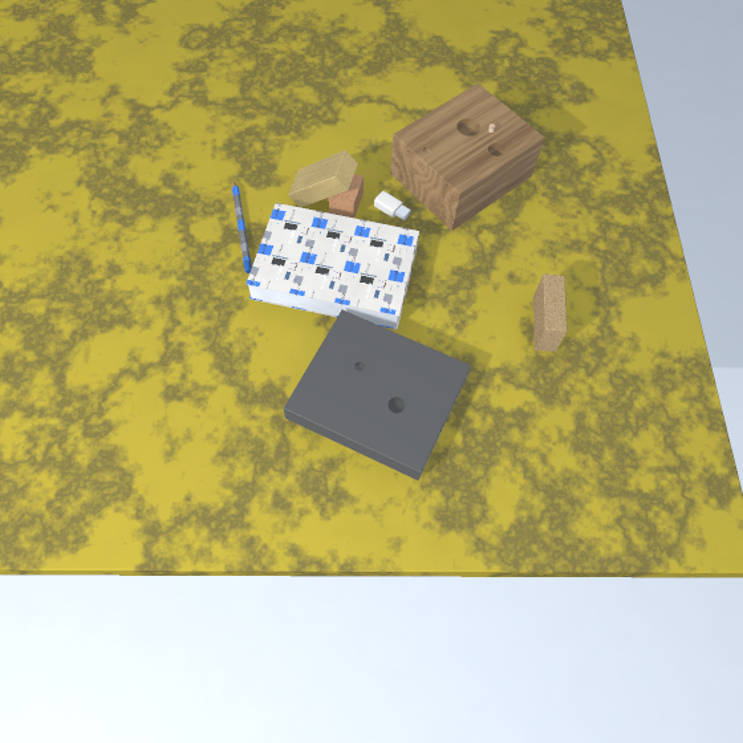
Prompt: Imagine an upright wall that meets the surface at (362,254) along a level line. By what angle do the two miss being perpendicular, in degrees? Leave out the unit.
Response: 0

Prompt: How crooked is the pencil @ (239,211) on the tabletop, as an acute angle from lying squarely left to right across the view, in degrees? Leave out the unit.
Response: 78

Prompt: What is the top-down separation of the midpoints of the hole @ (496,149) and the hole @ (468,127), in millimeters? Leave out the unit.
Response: 47

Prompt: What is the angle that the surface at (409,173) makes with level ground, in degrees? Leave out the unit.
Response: 90

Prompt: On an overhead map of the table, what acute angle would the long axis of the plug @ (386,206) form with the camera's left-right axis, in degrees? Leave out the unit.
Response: 37

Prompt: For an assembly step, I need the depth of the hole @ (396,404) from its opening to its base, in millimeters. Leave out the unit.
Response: 8

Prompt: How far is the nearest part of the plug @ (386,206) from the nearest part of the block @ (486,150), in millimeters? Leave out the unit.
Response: 26

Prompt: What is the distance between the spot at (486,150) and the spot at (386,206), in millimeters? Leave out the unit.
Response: 135

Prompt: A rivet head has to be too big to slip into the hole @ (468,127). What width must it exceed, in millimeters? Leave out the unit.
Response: 30

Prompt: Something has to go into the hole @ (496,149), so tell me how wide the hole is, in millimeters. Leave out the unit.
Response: 20

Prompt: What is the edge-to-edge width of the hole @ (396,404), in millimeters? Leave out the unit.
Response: 18

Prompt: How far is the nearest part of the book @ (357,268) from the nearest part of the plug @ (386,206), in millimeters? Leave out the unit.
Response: 31

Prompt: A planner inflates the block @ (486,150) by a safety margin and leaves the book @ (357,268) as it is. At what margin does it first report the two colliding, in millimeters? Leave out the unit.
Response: 49

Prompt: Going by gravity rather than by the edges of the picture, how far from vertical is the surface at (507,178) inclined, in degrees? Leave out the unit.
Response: 0

